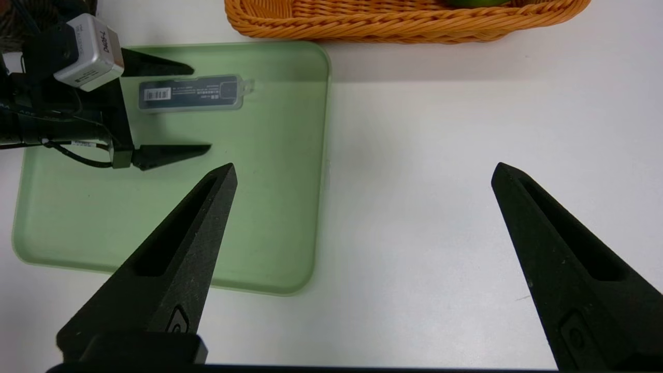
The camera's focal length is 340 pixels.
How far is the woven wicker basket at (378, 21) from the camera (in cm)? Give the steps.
Actual span: about 26.8 cm
Edges: (230, 21), (562, 21)
Span in pixels = 562 - 230 = 332 px
Distance from the camera = focal length * actual span / span in pixels = 340 * 26.8 / 332 = 27.4 cm
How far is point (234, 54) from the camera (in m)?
0.388
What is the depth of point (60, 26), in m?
0.246
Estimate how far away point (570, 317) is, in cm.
7.5
